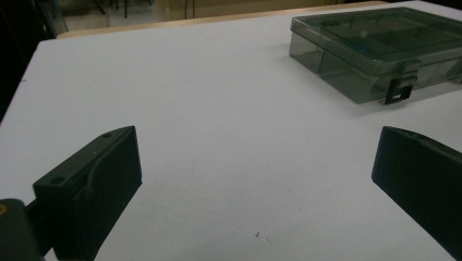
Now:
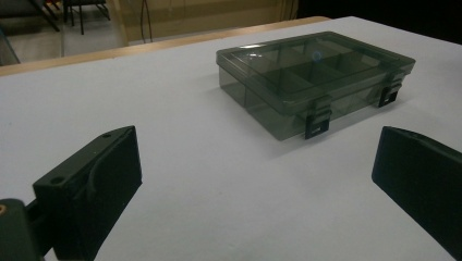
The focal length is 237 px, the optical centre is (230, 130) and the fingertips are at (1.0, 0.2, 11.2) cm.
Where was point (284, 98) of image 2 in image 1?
[373, 58]
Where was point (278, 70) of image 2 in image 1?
[357, 37]
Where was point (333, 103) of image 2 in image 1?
[419, 70]
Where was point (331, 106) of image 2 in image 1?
[418, 72]
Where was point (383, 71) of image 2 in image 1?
out of view
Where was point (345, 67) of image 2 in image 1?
[427, 39]
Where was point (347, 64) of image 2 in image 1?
[427, 36]
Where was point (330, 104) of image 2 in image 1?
[417, 70]
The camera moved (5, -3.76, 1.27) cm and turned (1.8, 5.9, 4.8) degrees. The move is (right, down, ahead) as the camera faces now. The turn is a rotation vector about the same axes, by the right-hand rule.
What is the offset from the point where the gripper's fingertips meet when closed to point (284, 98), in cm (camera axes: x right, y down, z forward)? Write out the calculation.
Match in image 1: (373, 58)
Lens distortion: small
With the camera's turn undone = (373, 58) rotated by (-1.8, -5.9, -4.8) degrees = (335, 60)
Shift in x = 335 − 284 = 51 px
Pixels from centre = 335 − 230 = 105 px
Depth = (focal length × move right − pixels from centre × move ahead) / shift = (237 × 5 − 105 × 1.27) / 51 = (1185 − 133.35) / 51 = 1051.65 / 51 = 20.6 cm
Right of the camera = (x − centre x) × depth / focal length = (284 − 230) × 20.6 / 237 = 4.7 cm
Down from the camera = (y − centre y) × depth / focal length = (98 − 130) × 20.6 / 237 = -2.8 cm
Offset = (right, down, depth) − fingertips = (4.7, -2.8, 20.6) − (1.0, 0.2, 11.2) = (3.7, -3.0, 9.4) cm
Between the fingers? no
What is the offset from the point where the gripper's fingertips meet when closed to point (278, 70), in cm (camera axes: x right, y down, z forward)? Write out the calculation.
Match in image 1: (357, 37)
Lens distortion: small
With the camera's turn undone = (357, 37) rotated by (-1.8, -5.9, -4.8) degrees = (319, 41)
Shift in x = 319 − 278 = 41 px
Pixels from centre = 319 − 230 = 89 px
Depth = (focal length × move right − pixels from centre × move ahead) / shift = (237 × 5 − 89 × 1.27) / 41 = (1185 − 113.03) / 41 = 1071.97 / 41 = 26.1 cm
Right of the camera = (x − centre x) × depth / focal length = (278 − 230) × 26.1 / 237 = 5.3 cm
Down from the camera = (y − centre y) × depth / focal length = (70 − 130) × 26.1 / 237 = -6.6 cm
Offset = (right, down, depth) − fingertips = (5.3, -6.6, 26.1) − (1.0, 0.2, 11.2) = (4.3, -6.8, 14.9) cm
Between the fingers? no
